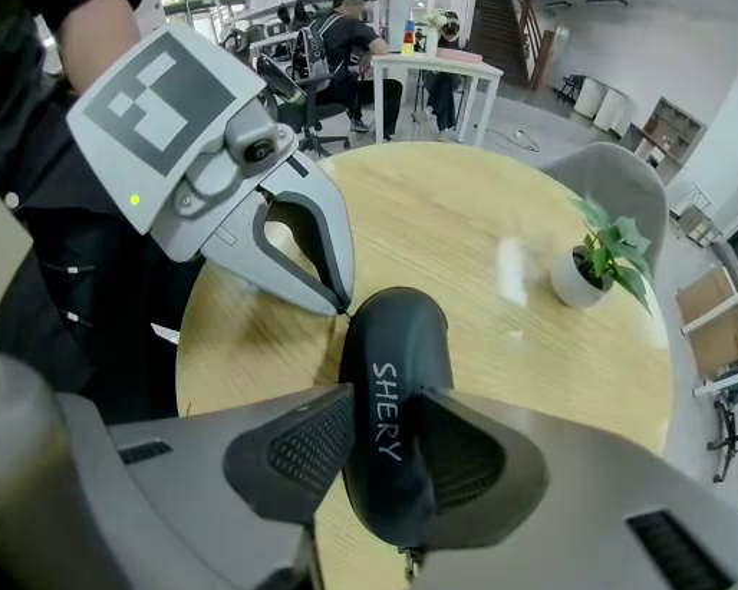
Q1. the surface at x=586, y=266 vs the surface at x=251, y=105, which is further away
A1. The surface at x=586, y=266

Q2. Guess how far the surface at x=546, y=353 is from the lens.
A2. 15.6 cm

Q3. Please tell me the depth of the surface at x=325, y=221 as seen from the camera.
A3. 13.9 cm

